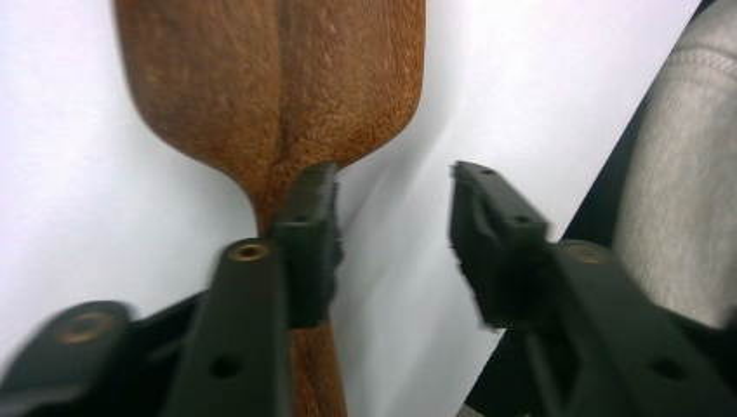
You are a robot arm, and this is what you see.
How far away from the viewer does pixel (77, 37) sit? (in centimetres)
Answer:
12.9
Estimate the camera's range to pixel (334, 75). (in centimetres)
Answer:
9.1
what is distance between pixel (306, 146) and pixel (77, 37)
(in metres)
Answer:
0.101
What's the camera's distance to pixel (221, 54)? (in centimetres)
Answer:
8.6
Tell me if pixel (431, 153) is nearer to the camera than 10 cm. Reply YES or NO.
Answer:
NO
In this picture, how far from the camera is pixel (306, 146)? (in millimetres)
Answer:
96
